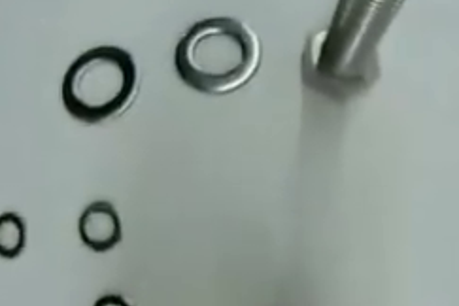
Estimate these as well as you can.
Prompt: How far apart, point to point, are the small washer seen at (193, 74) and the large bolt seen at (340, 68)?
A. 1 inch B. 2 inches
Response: B

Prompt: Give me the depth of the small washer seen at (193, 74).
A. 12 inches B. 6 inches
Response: B

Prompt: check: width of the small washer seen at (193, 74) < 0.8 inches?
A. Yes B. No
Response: B

